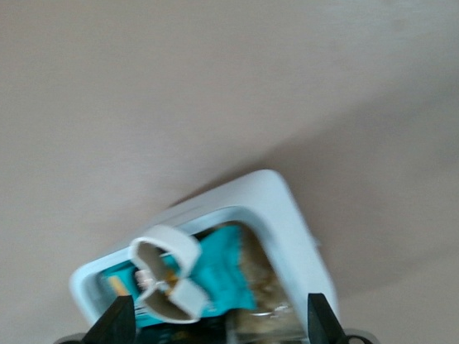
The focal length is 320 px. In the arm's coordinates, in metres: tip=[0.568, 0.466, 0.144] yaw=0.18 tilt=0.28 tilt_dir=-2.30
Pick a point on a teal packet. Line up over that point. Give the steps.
Teal packet: pixel (220, 275)
Where the gripper would land: (241, 257)
Offset right in the image ≈ -0.012 m
Offset up in the image ≈ -0.010 m
Image right, in the arm's axes = (cos(yaw), sin(yaw)) = (cos(0.18), sin(0.18)) = (0.984, 0.179)
Image up, in the arm's axes = (-sin(yaw), cos(yaw)) = (-0.179, 0.984)
Move = offset right × image right + offset up × image up = -0.012 × (0.984, 0.179) + (-0.010) × (-0.179, 0.984) = (-0.010, -0.012) m
New position = tip + move = (0.568, 0.466) + (-0.010, -0.012) = (0.558, 0.454) m
Distance to move = √((-0.010)² + (-0.012)²) = 0.016 m
Lined up before the move (within 0.02 m)? 0.016 < 0.02, so yes
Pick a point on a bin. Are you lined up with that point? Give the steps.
Bin: pixel (295, 225)
Where the gripper would land: (241, 257)
Offset right in the image ≈ 0.032 m
Offset up in the image ≈ 0.003 m
Image right, in the arm's axes = (cos(yaw), sin(yaw)) = (cos(0.18), sin(0.18)) = (0.984, 0.179)
Image up, in the arm's axes = (-sin(yaw), cos(yaw)) = (-0.179, 0.984)
Move = offset right × image right + offset up × image up = 0.032 × (0.984, 0.179) + 0.003 × (-0.179, 0.984) = (0.031, 0.009) m
New position = tip + move = (0.568, 0.466) + (0.031, 0.009) = (0.599, 0.475) m
Distance to move = √(0.031² + 0.009²) = 0.032 m
Lined up (within 0.02 m)? 0.032 ≥ 0.02, so no
